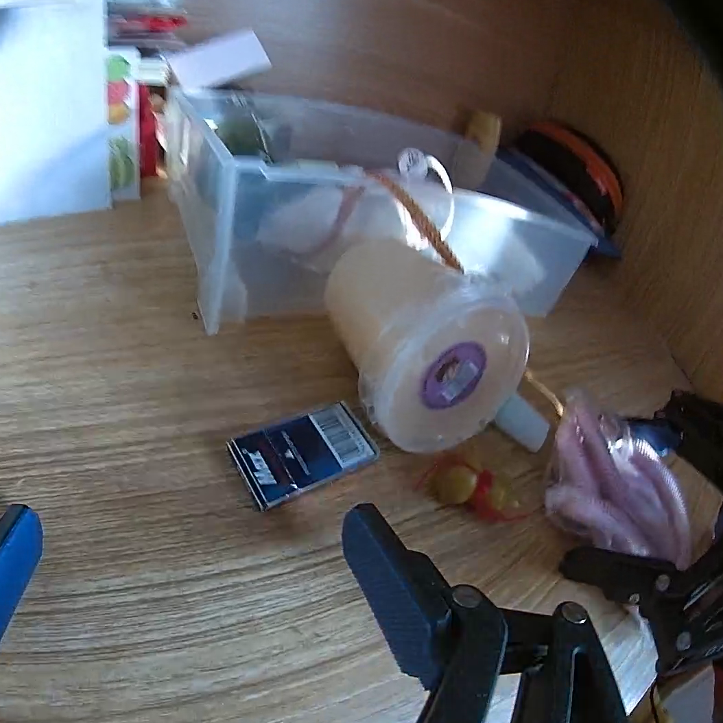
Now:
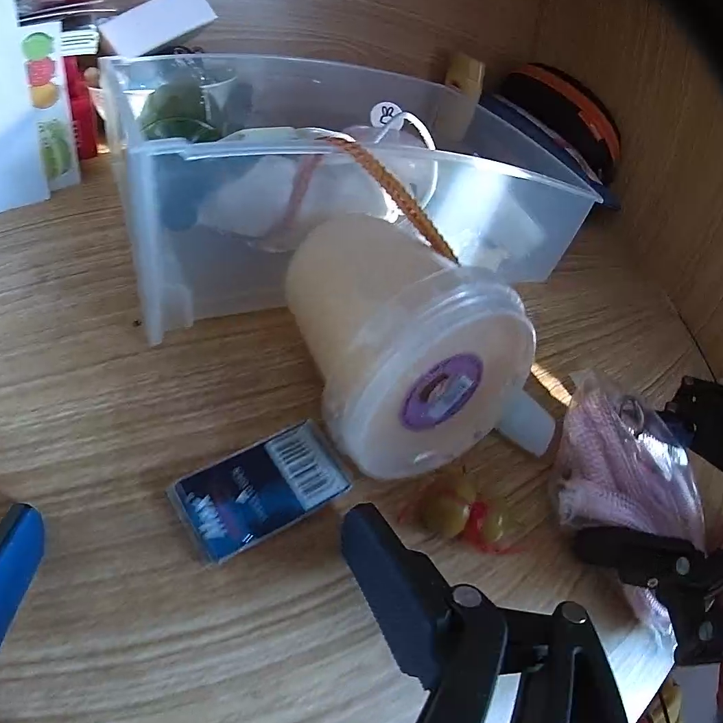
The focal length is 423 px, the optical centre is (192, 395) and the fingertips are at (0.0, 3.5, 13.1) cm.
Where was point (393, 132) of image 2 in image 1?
[418, 175]
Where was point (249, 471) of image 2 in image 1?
[294, 436]
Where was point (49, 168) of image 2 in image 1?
[113, 180]
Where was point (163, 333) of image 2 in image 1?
[220, 323]
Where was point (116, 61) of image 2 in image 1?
[183, 92]
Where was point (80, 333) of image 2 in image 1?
[142, 320]
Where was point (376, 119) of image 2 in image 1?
[402, 163]
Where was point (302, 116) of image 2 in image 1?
[338, 157]
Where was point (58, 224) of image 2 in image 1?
[119, 230]
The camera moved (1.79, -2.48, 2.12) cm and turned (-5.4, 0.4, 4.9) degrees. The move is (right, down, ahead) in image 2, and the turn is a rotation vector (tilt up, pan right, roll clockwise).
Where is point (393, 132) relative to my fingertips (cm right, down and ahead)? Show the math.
Same point in image 1: (418, 175)
Lens distortion: too large to triangulate
Depth by eye ≈ 18.4 cm
Right of the camera ≈ 11.4 cm
Down from the camera ≈ -14.9 cm
Offset = (right, down, depth) - fingertips = (11.4, -14.9, 18.4) - (0.0, 3.5, 13.1) = (11.4, -18.4, 5.3) cm
Would closing now pinch that exact spot? no
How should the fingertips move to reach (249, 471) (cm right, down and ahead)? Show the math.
Same point in image 1: (294, 436)
Lens distortion: small
With the camera's turn undone = (294, 436) rotated by (5.4, -0.4, -4.9) degrees = (292, 387)
Parallax in y = 387 - 471 = -84 px
Pixels from centre = 387 - 395 = -8 px
Depth = (focal length × move down - pixels from centre × move ahead) / parallax = (423 × (-2.48) - (-8) × 2.12) / (-84) = (-1049.04 - (-16.96)) / (-84) = -1032.08 / (-84) = 12.3 cm
Right of the camera = (x - centre x) × depth / focal length = (249 - 192) × 12.3 / 423 = 1.7 cm
Down from the camera = (y - centre y) × depth / focal length = (471 - 395) × 12.3 / 423 = 2.2 cm
Offset = (right, down, depth) - fingertips = (1.7, 2.2, 12.3) - (0.0, 3.5, 13.1) = (1.7, -1.3, -0.8) cm
Would closing now pinch that exact spot? maybe
